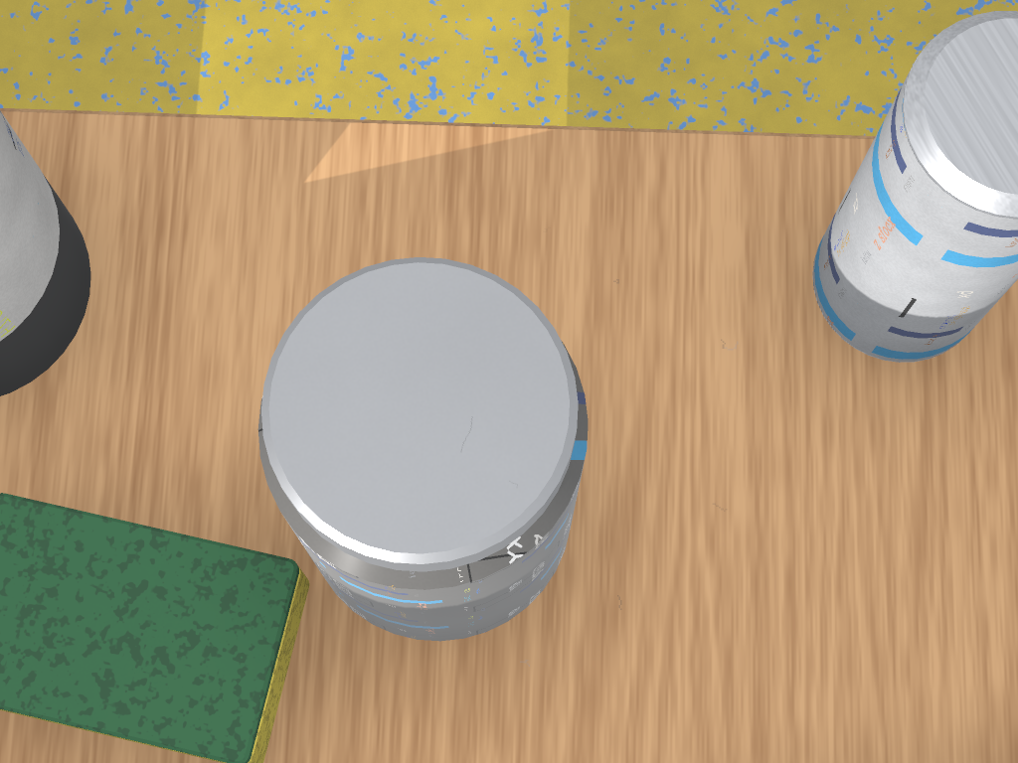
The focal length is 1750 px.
1. Could you estimate how far the jar at pixel (425,444) is from the camera? Measure in centimeters. Return JSON.
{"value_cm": 39.4}
2. Depth to the can at pixel (932,203), please. Measure in centimeters. Return JSON.
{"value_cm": 42.0}
3. Let me know the depth of the surface at (649,742). Measure in centimeters. Return JSON.
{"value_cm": 50.4}
4. Depth of the surface at (189,670) from the viewer? Measure in centimeters. Return JSON.
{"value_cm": 47.6}
